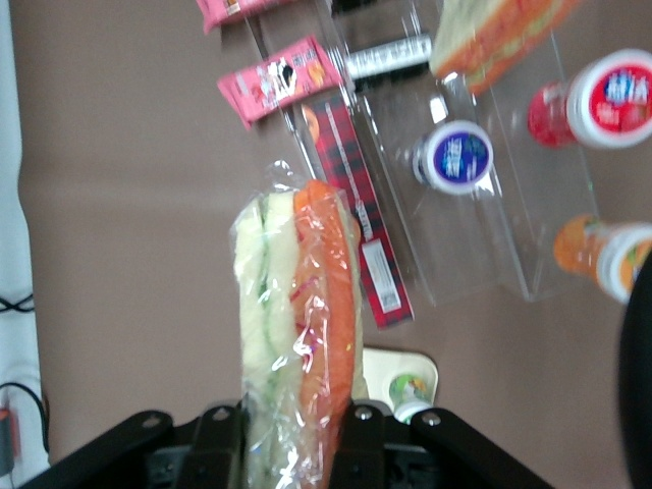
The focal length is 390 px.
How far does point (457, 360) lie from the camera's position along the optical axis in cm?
53.6

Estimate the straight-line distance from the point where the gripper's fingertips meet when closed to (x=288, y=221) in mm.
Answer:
63

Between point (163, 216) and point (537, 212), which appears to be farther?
point (163, 216)

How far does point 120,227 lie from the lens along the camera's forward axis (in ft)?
1.680

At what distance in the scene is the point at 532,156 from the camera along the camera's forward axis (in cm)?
33.9

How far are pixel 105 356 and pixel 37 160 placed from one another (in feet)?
0.909

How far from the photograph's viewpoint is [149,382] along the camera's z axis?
0.558 meters

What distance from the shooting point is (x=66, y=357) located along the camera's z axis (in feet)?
1.819

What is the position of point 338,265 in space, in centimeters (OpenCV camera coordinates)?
(0.3, 0.8, 14.7)

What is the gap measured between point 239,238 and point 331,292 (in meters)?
0.050

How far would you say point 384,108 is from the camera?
1.503 feet

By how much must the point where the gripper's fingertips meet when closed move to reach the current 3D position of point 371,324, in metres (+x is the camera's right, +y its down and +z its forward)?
(0.065, 0.054, 0.374)

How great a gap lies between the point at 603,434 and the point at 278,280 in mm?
631

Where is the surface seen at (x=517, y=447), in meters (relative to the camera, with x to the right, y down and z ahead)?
(0.269, 0.293, 0.562)

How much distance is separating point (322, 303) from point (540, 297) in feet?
0.985

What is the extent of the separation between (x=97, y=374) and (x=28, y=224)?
22.7 centimetres

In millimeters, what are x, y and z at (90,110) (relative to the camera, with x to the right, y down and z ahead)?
(-298, -167, 482)

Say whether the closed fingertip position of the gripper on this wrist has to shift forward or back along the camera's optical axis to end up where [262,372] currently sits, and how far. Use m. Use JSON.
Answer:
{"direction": "back", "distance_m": 0.022}

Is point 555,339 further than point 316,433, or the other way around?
point 555,339

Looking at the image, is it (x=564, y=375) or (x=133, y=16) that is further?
(x=564, y=375)

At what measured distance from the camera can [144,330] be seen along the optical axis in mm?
542

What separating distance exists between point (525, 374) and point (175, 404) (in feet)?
1.628

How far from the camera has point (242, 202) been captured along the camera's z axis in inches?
19.68

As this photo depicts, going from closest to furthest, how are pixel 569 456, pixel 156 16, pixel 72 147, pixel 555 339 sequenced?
pixel 156 16 < pixel 72 147 < pixel 555 339 < pixel 569 456

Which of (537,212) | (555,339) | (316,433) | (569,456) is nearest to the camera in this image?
(316,433)

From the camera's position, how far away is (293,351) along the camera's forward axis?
13.2cm

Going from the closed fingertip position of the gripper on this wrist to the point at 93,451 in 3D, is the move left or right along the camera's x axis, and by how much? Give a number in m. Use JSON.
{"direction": "left", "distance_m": 0.048}
